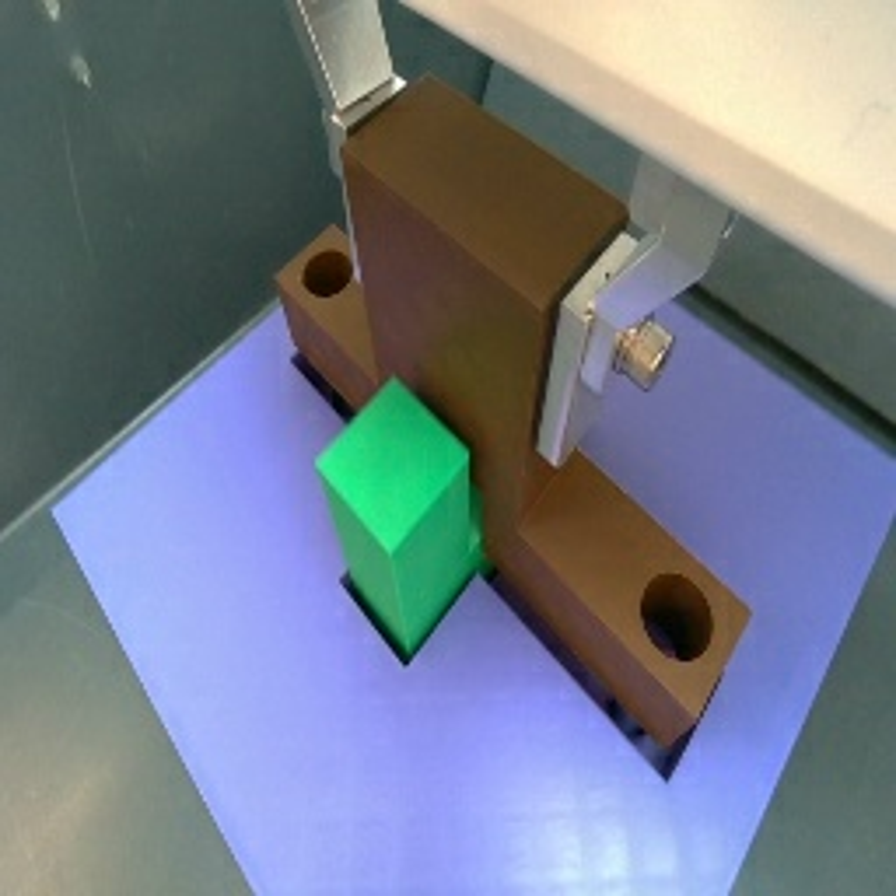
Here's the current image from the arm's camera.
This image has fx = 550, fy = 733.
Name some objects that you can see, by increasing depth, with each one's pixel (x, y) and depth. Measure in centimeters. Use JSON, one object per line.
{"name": "green rectangular block", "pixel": [397, 477], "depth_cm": 14.4}
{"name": "purple board", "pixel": [323, 761], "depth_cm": 16.4}

